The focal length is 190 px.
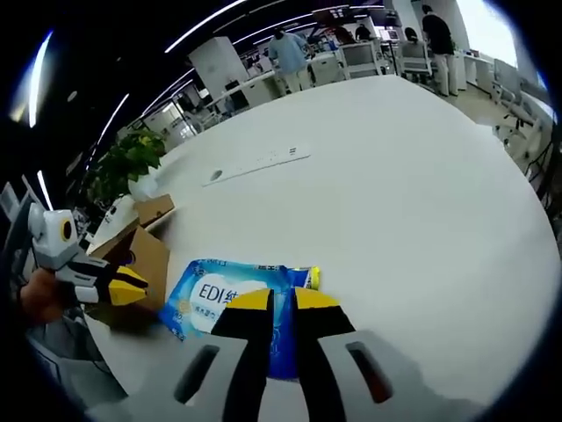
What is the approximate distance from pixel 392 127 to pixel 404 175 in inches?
6.17

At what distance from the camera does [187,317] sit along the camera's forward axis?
168 millimetres

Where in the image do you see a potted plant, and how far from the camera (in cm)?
[127, 163], 50.7 cm

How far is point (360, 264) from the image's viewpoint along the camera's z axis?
184 mm

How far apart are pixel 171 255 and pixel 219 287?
21.1cm

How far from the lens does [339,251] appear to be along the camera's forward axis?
0.205 meters

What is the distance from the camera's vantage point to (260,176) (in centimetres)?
37.3

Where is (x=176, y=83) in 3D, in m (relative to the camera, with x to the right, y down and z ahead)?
(-3.334, -3.906, 4.143)

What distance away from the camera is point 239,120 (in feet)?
2.558

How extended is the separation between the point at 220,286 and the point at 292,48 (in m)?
2.613

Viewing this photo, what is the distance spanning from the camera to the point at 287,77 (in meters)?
2.086

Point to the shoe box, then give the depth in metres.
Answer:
(140, 255), 0.249 metres

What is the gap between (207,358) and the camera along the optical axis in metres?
0.050

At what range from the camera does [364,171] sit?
26.9cm

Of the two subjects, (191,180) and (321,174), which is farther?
(191,180)

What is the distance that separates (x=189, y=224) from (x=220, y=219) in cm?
9.5

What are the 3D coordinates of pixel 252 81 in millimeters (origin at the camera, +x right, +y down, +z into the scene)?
(-482, -2071, 2490)

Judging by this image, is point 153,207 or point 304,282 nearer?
point 304,282

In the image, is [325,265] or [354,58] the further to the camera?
[354,58]
